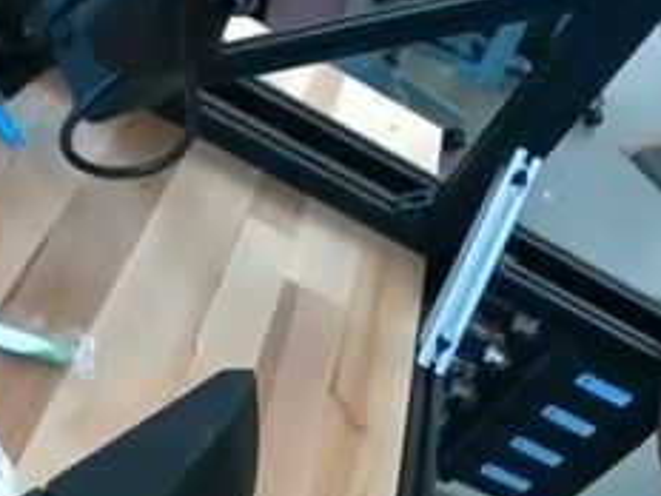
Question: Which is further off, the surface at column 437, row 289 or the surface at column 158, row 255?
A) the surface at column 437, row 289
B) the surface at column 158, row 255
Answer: A)

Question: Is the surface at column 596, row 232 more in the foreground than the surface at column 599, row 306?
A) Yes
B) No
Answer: B)

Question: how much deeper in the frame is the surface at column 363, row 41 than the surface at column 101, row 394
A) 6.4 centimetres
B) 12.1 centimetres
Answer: B)

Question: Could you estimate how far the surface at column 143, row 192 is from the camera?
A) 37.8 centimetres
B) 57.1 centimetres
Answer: B)

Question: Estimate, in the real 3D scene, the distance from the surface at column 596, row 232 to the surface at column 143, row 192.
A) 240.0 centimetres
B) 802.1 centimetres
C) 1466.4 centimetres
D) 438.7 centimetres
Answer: A)

